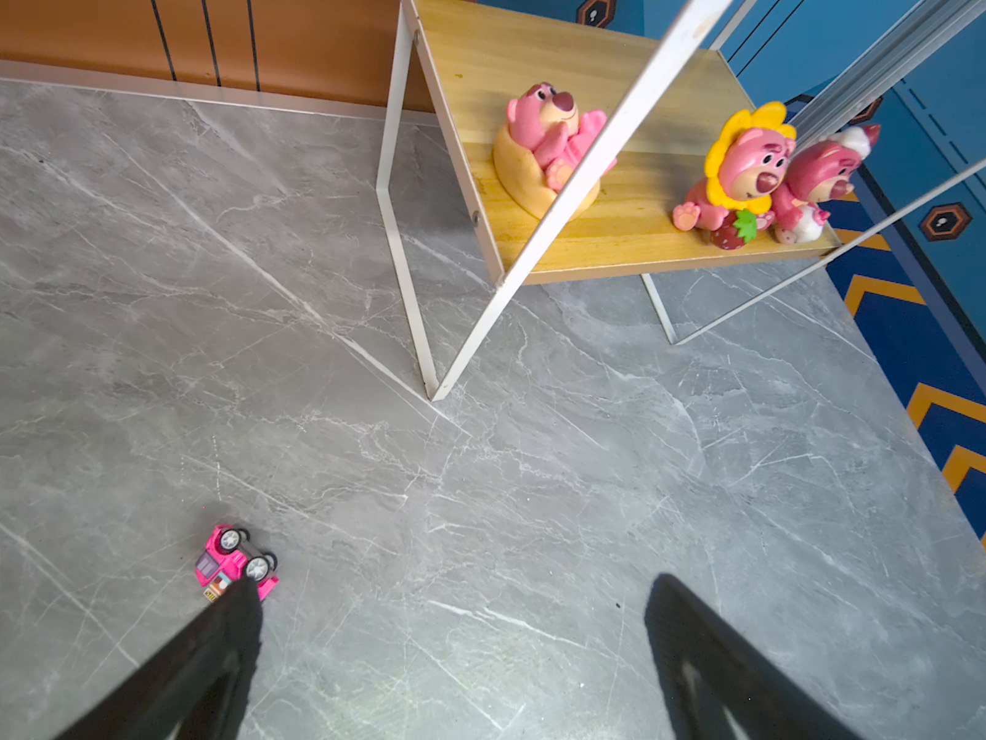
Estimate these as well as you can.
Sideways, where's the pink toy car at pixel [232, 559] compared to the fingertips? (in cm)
12.5 centimetres left
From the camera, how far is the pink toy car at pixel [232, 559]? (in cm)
About 23.4 centimetres
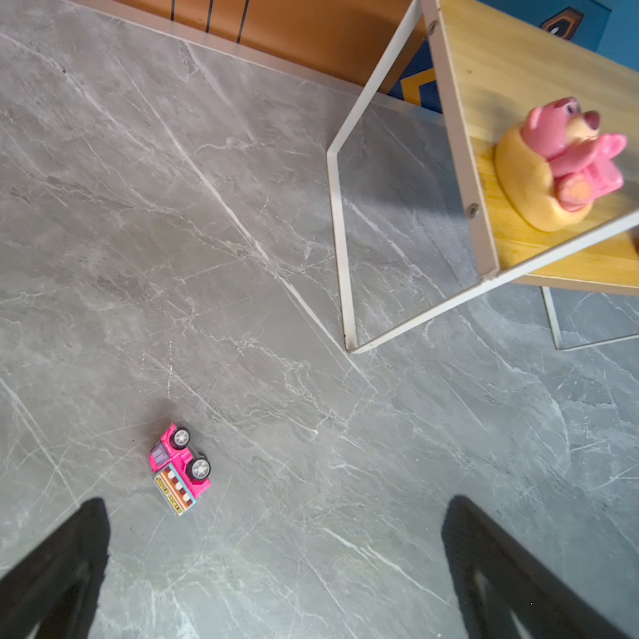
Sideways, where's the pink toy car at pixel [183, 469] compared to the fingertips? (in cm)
6.0 centimetres left
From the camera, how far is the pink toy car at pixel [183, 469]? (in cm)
About 23.3 centimetres
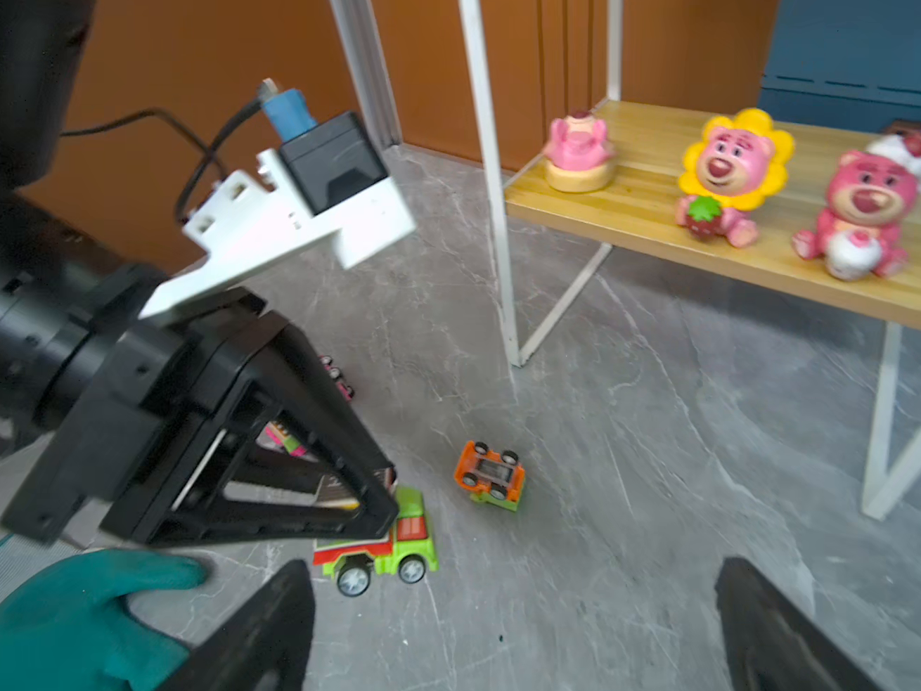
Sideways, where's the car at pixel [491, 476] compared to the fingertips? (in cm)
1.3 centimetres left
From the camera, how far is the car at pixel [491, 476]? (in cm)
About 33.8 centimetres
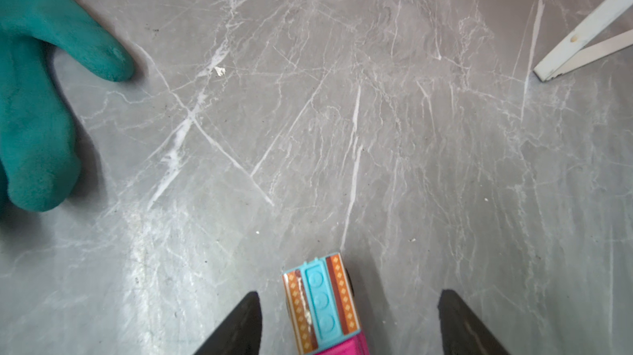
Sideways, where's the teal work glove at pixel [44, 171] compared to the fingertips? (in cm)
13.8 centimetres left
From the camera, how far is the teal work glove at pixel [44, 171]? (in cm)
About 12.4 centimetres
